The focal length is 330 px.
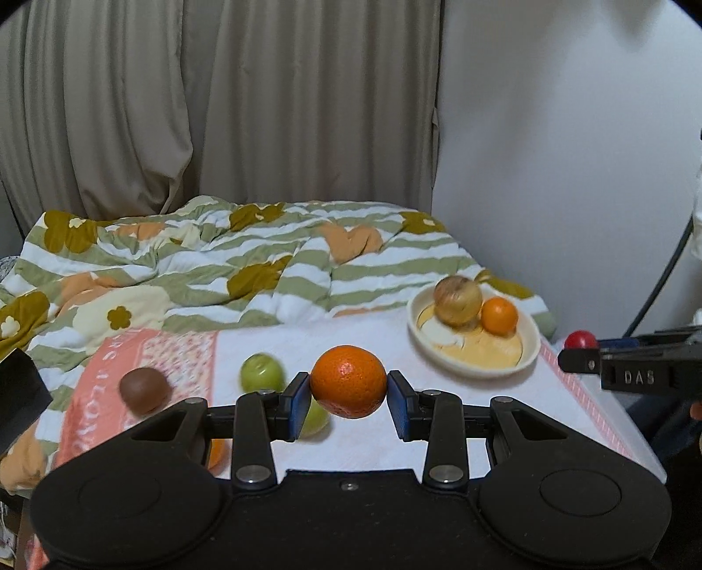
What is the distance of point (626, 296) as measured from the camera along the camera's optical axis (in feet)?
2.015

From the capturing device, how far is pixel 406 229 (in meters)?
1.164

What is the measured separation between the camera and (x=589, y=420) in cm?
31.8

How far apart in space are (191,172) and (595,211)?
149.2 cm

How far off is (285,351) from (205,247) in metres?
0.791

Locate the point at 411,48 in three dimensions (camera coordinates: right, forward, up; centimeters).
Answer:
(28.0, 111.6, 115.6)

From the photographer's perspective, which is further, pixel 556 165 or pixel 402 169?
pixel 402 169

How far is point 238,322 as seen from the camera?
0.677 metres

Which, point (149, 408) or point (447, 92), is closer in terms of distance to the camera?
point (149, 408)

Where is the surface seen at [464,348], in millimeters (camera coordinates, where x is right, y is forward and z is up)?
(157, 425, -59)

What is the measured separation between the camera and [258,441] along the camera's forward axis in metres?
0.076

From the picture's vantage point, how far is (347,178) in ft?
4.880

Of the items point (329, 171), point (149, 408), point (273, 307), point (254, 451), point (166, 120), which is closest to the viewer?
point (254, 451)

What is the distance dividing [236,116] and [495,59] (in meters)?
1.062

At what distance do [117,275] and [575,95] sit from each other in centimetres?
142.2

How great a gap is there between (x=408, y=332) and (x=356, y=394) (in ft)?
1.088

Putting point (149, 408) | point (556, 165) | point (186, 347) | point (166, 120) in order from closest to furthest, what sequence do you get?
point (149, 408)
point (186, 347)
point (556, 165)
point (166, 120)

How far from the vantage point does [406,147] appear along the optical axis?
4.702 ft

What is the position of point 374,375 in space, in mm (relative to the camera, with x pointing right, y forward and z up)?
(10, 136, -29)

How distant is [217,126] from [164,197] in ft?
1.273

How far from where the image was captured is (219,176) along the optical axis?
4.247 feet

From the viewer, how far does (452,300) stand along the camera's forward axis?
1.420ft
